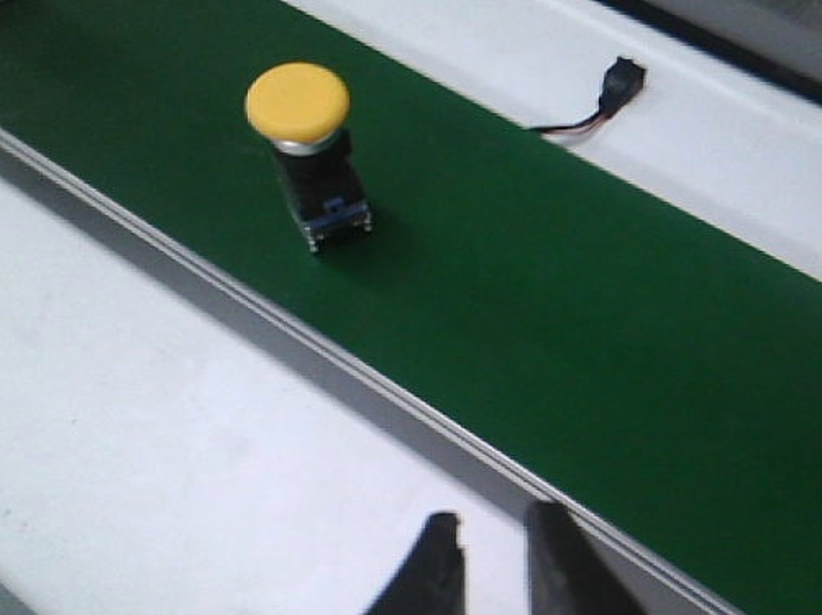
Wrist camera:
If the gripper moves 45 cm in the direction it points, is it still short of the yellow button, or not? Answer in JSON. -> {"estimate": false}
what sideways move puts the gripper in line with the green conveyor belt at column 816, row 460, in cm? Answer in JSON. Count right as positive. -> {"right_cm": 12.2}
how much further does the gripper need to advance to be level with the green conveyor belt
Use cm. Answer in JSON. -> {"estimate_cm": 18.4}
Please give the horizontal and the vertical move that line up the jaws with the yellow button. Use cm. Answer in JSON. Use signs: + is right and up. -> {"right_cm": -7.1, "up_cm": 5.3}
